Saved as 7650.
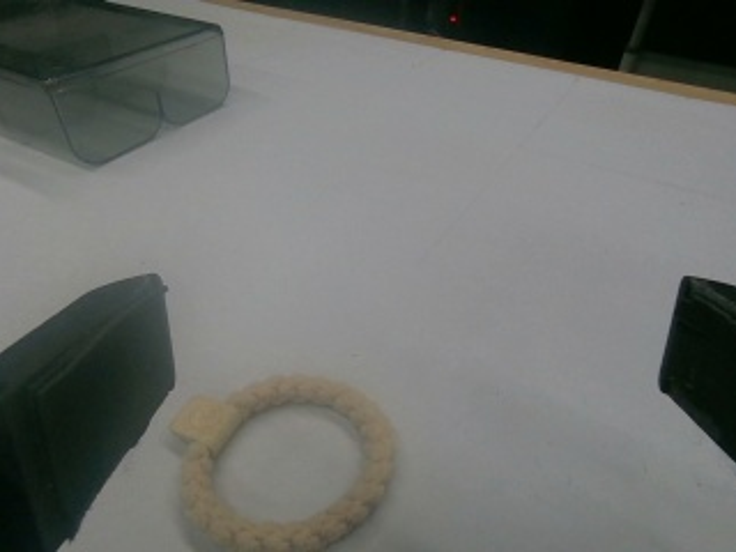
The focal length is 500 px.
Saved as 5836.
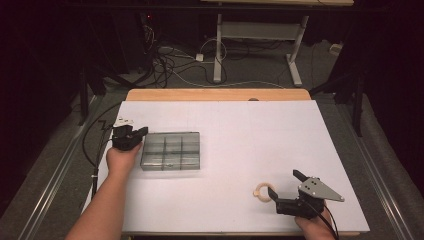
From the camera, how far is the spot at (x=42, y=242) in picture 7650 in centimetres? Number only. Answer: 22.1
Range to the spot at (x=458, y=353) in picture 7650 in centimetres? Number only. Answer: 17.5
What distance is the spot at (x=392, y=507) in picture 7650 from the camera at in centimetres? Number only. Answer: 13.3
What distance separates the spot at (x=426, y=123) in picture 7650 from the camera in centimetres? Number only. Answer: 32.7
